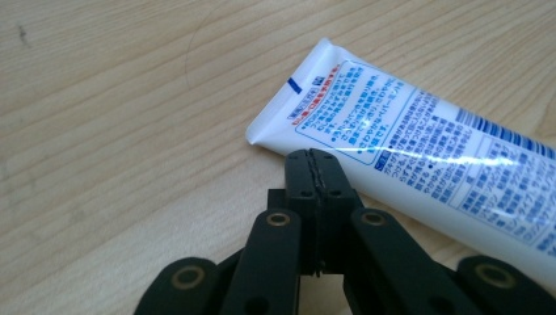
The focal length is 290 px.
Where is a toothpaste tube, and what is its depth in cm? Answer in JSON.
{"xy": [420, 151], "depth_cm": 10.9}
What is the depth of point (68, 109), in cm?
12.7
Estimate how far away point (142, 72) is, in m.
0.135
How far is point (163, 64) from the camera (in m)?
0.137
